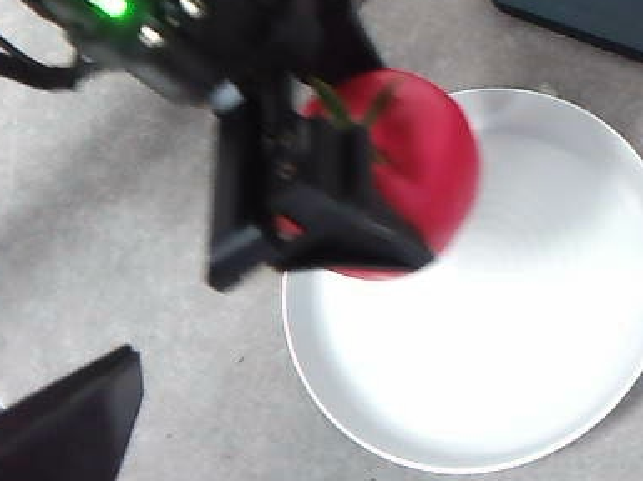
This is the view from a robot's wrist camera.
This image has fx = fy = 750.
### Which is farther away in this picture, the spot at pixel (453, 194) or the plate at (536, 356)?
The plate at (536, 356)

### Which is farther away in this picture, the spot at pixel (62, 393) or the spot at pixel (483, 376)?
The spot at pixel (483, 376)

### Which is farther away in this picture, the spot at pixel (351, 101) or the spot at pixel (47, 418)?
The spot at pixel (351, 101)

